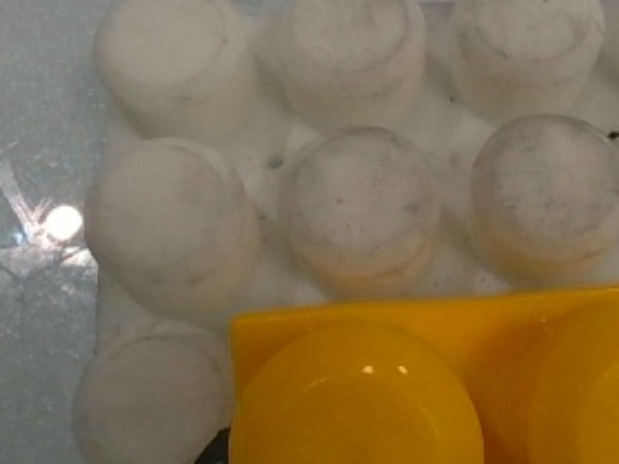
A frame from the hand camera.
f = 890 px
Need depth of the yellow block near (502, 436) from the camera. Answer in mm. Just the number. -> 91
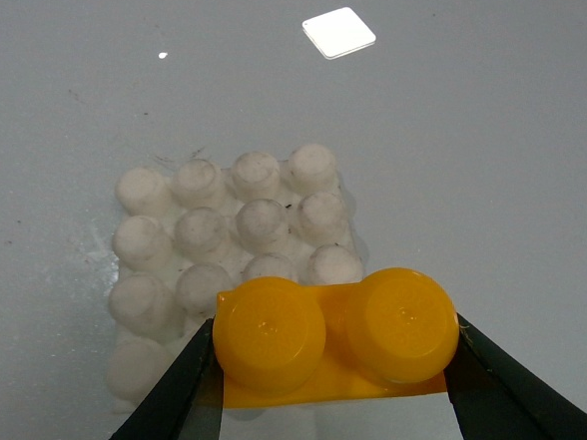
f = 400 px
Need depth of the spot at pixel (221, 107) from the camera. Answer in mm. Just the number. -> 282
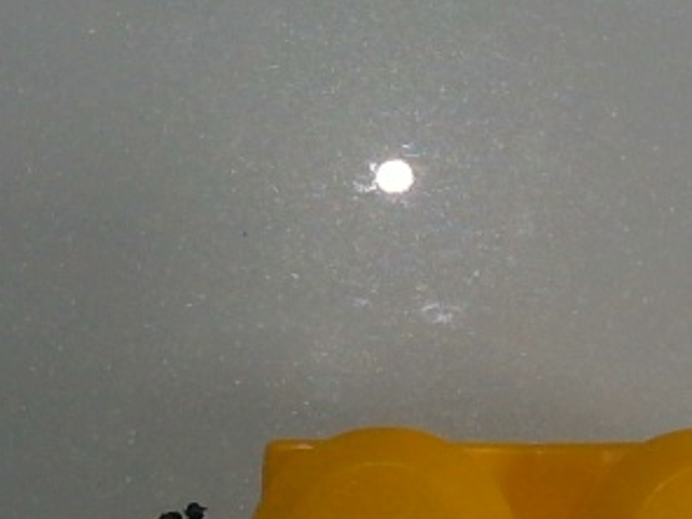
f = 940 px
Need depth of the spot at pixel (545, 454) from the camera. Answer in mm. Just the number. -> 95
